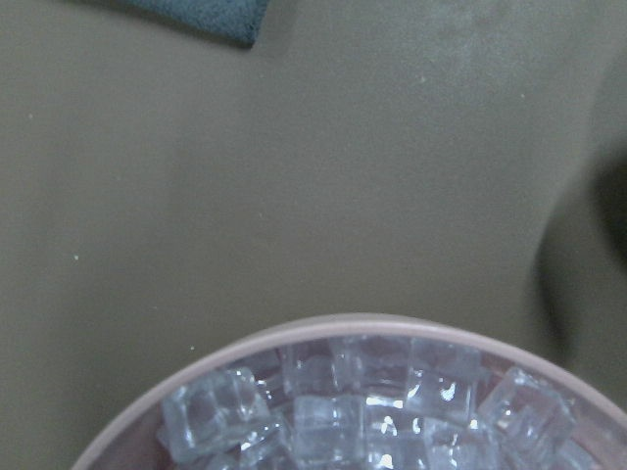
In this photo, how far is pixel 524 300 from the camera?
0.711ft

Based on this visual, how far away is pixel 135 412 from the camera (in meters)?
0.144

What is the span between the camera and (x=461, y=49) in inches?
8.16

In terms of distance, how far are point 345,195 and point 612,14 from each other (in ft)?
0.484

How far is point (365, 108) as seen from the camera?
0.210 m

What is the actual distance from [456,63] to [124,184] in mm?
164

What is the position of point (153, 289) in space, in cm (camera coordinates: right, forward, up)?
(-7.7, 21.7, -2.7)

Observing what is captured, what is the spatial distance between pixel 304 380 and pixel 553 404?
80mm

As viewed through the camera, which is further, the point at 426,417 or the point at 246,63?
the point at 246,63

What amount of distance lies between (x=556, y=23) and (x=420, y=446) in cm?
19.2

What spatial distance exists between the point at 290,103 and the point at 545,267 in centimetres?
14.3

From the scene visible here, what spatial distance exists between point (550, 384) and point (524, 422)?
1.5 cm

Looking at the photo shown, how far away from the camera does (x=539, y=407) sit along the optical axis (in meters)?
0.146

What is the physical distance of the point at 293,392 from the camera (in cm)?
15.2

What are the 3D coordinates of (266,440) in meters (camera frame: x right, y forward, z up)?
(-0.016, 0.155, -0.071)

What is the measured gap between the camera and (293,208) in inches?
8.42

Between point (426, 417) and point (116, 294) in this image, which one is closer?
point (426, 417)

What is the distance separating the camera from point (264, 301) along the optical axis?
0.713 feet

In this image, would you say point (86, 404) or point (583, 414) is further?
point (86, 404)

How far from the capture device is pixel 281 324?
0.218m

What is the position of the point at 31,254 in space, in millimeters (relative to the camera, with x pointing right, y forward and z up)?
(-135, 216, -10)
